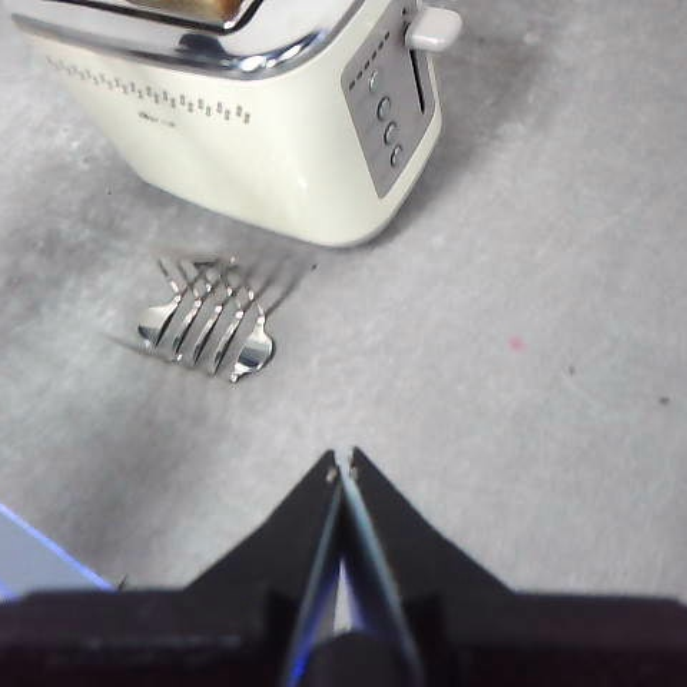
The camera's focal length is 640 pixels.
In 3D, how far are the fingertips from the toaster at (285, 115)? Answer in millimeters. Answer in JSON. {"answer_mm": 268}
